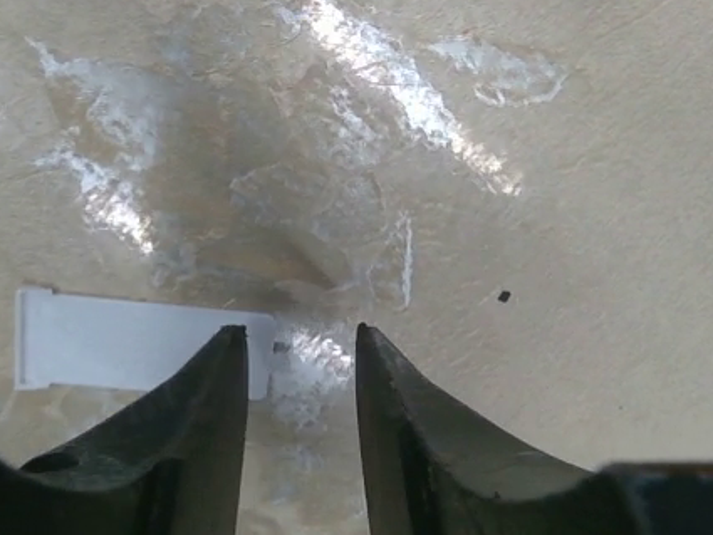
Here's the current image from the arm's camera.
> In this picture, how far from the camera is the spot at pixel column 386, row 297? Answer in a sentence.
From where the picture was taken, the spot at pixel column 386, row 297 is about 167 millimeters away.
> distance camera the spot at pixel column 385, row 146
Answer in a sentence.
Seen from the camera, the spot at pixel column 385, row 146 lies at a depth of 154 millimeters.
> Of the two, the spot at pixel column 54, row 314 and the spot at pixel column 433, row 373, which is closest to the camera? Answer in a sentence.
Looking at the spot at pixel column 54, row 314 and the spot at pixel column 433, row 373, what sits nearer the lens is the spot at pixel column 54, row 314.
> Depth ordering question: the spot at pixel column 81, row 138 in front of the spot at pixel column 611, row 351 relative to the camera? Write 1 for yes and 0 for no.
1
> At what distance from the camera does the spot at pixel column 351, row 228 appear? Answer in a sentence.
Measured from the camera, the spot at pixel column 351, row 228 is 159 millimeters away.
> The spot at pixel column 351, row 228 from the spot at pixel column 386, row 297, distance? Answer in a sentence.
The spot at pixel column 386, row 297 lies at a distance from the spot at pixel column 351, row 228 of about 21 millimeters.
